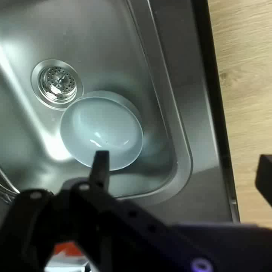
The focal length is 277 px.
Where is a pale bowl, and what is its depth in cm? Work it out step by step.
Location: (101, 130)
Edge pixels: (60, 122), (143, 136)
Size in pixels = sqrt((143 - 60)^2 + (136 - 122)^2) = 84 px
Physical size ≈ 17.7 cm
Distance from the camera = focal length * physical size / size in pixels = 277 * 17.7 / 84 = 58.4 cm
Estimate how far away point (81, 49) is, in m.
0.523
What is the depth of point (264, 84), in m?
0.365
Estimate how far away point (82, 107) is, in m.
0.579
